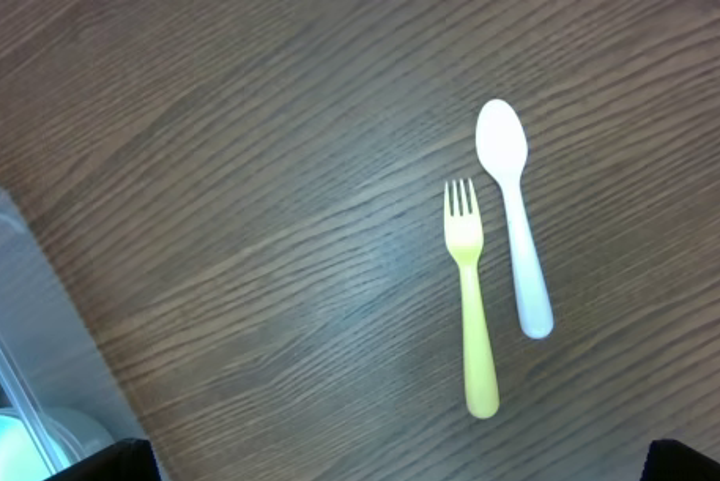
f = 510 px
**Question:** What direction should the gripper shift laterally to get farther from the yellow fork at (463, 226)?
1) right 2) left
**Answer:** 2)

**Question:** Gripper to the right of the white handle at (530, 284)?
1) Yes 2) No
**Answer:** 2)

